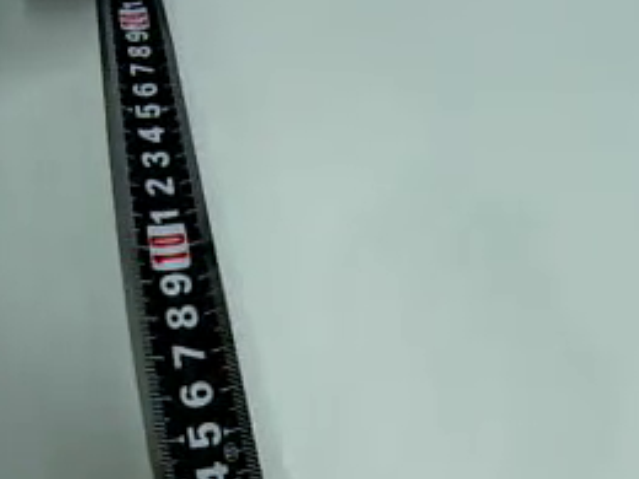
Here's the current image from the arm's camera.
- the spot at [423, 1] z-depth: 20.6 centimetres
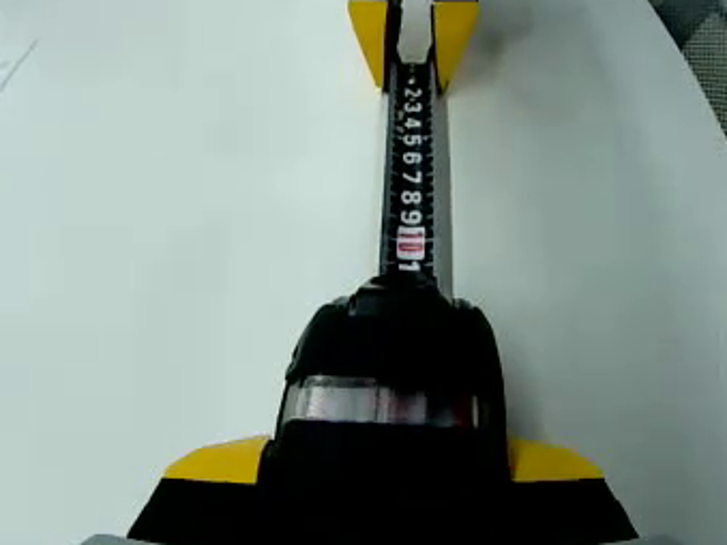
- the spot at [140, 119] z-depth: 24.8 centimetres
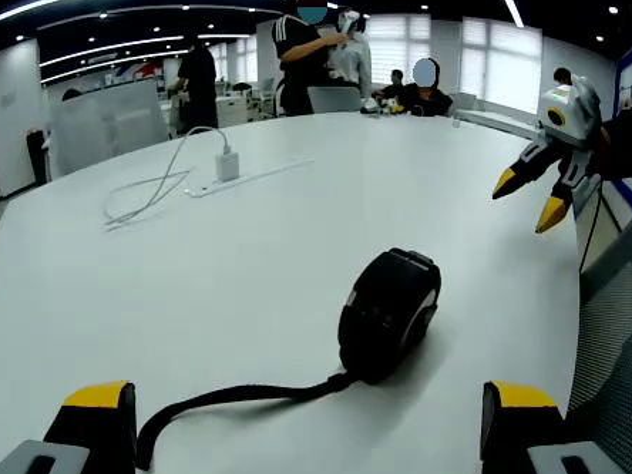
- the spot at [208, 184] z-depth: 56.1 centimetres
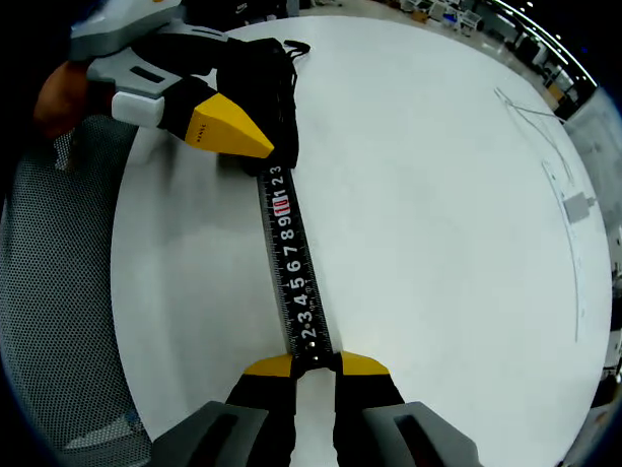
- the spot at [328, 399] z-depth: 11.2 centimetres
